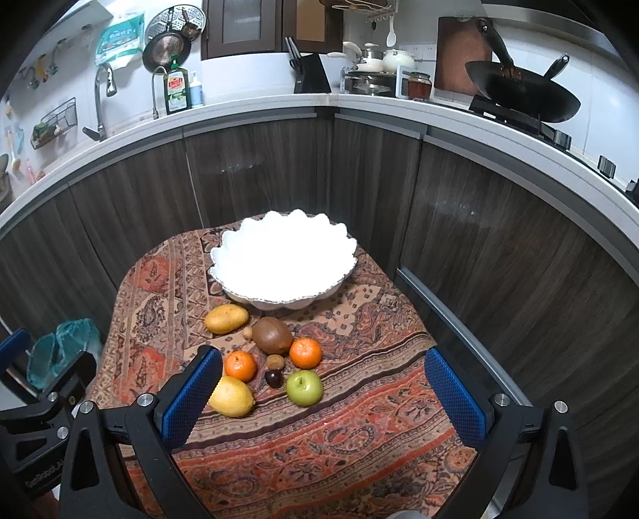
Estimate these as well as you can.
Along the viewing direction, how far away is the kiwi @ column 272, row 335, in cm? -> Estimated at 33.7 centimetres.
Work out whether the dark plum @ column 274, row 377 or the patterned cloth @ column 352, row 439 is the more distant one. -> The dark plum is further.
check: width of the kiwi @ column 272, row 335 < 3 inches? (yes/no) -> yes
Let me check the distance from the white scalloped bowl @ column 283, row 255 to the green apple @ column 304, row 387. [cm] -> Best guess: 31.8 centimetres.
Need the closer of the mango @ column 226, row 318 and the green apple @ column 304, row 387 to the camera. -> The green apple is closer to the camera.
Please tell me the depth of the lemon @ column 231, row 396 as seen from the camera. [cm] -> I'd say 26.9 centimetres.
